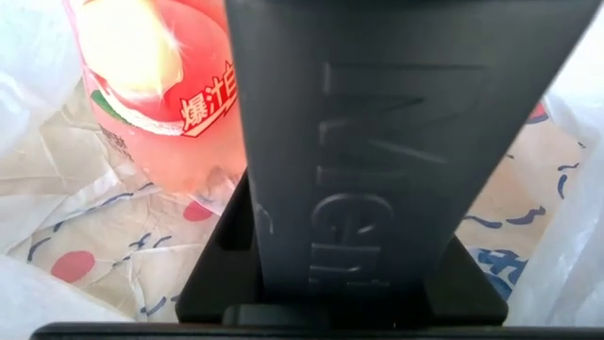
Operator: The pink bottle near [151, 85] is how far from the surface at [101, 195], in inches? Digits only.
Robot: 2.3
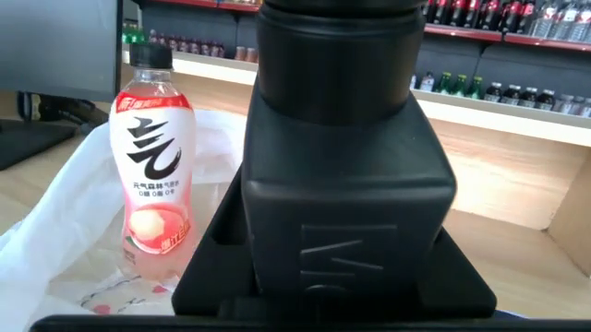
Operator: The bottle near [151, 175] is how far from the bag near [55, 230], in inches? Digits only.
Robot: 3.4
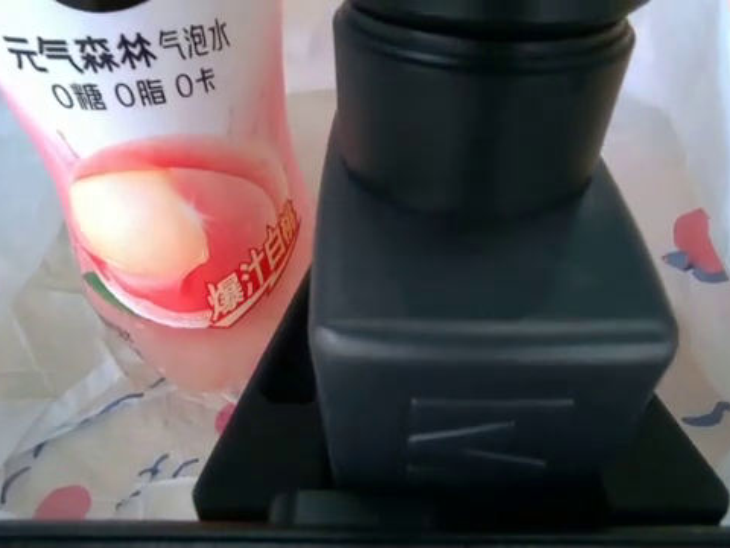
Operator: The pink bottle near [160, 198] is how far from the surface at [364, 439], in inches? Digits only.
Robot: 2.6
